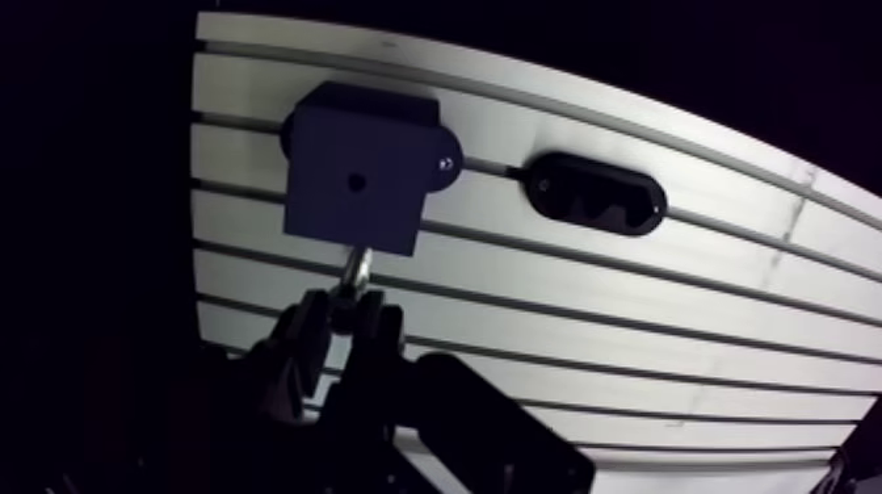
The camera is 0.317 meters above the tabletop.
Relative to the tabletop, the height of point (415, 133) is 0.070 meters.
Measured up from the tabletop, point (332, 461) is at 0.259 meters.
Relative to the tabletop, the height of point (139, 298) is 0.000 meters.
